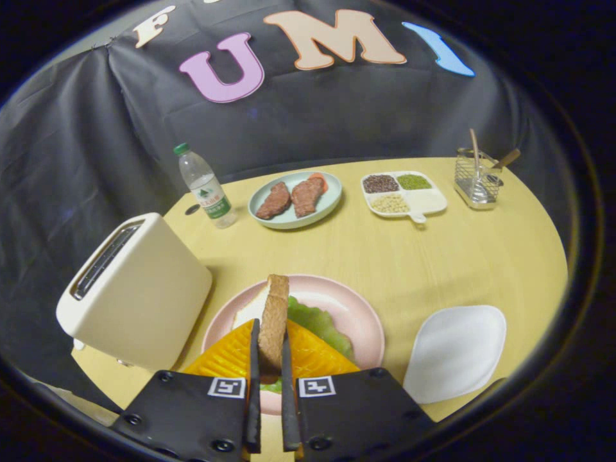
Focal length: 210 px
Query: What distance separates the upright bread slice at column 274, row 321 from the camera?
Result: Its depth is about 4.6 inches.
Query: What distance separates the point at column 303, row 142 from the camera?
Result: Its depth is about 25.4 inches.
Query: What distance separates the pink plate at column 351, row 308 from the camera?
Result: Its depth is about 9.2 inches.
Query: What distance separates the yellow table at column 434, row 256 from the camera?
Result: Its depth is about 10.9 inches.
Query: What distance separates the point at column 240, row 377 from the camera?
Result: Its depth is about 2.6 inches.
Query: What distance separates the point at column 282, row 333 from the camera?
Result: Its depth is about 4.4 inches.
